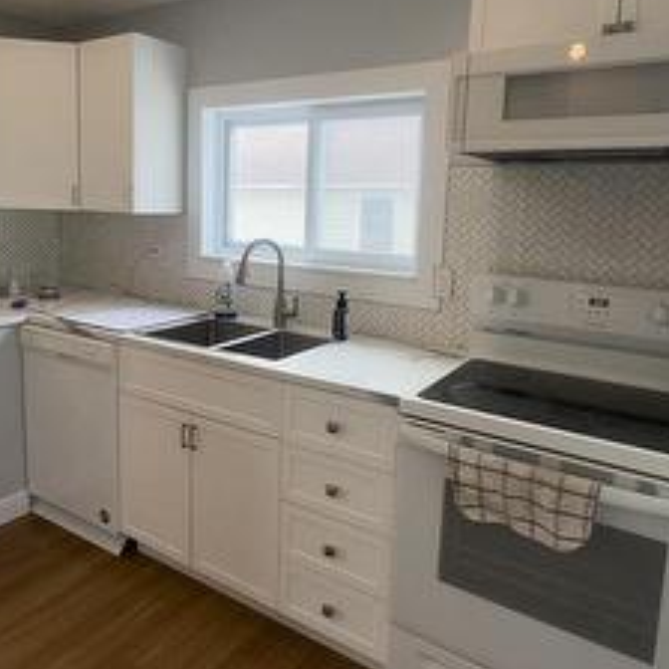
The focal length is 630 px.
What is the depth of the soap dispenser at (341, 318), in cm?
240.6
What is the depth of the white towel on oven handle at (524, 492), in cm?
142.6
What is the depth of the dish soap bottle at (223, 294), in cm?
271.1
